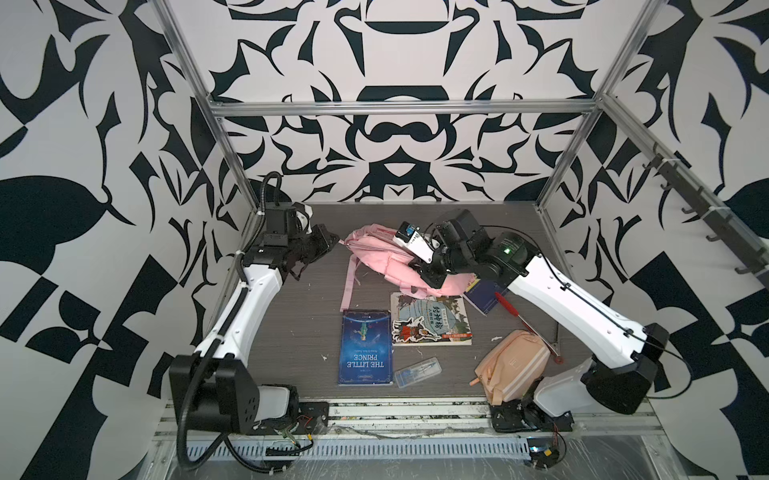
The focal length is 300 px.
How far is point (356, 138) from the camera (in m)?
1.07
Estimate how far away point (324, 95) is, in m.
0.95
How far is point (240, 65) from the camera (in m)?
0.87
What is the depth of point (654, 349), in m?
0.41
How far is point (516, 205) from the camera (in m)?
1.26
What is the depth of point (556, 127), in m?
1.04
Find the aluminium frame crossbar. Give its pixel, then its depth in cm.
(215, 108), 94.7 cm
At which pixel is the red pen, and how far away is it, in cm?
(558, 359), 84.0 cm
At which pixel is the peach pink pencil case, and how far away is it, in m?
(508, 363), 0.829 m
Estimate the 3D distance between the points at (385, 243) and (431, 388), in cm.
41.8
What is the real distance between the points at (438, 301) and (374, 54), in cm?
75.6
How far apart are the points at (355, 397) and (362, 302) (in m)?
0.27
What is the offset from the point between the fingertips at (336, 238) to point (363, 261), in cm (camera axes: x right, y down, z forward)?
7.9, 5.3, -8.6
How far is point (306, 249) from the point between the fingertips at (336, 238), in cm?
13.9
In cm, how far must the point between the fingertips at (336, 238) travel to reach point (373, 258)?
15.0
